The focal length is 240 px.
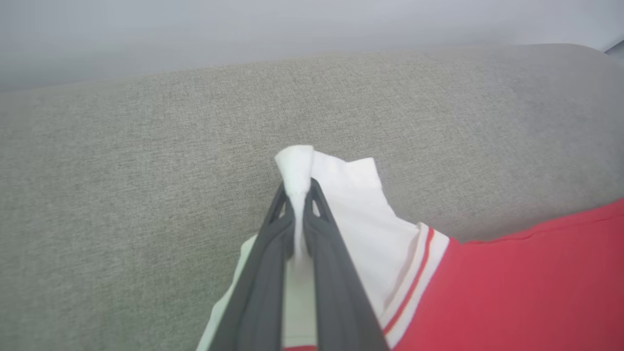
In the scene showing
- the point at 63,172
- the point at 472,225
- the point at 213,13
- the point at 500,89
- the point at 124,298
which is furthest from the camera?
the point at 213,13

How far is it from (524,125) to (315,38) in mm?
294

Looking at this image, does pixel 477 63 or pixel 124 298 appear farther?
pixel 477 63

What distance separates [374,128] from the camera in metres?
0.20

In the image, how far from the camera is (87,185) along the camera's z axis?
150 mm

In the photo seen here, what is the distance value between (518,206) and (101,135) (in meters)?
0.33

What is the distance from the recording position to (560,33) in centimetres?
48.6

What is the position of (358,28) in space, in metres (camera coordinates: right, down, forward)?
(0.074, -0.215, 0.371)

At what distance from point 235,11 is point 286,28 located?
0.243 feet

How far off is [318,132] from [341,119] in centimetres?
2.6

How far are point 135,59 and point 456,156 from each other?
1.292 ft

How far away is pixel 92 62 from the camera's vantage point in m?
0.29

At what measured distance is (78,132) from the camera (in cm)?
16.5

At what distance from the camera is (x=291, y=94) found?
0.21 m

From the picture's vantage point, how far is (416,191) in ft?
0.61

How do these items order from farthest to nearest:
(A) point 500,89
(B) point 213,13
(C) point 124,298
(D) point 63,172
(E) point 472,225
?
(B) point 213,13, (A) point 500,89, (E) point 472,225, (D) point 63,172, (C) point 124,298

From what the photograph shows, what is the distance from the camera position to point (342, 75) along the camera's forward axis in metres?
0.23

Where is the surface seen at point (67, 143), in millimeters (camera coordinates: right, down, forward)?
(-170, -15, 160)

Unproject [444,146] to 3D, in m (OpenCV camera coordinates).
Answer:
(0.117, -0.017, 0.208)

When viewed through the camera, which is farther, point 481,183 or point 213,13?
point 213,13

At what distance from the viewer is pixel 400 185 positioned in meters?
0.18

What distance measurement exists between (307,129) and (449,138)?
0.13m

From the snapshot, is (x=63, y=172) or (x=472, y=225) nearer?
(x=63, y=172)
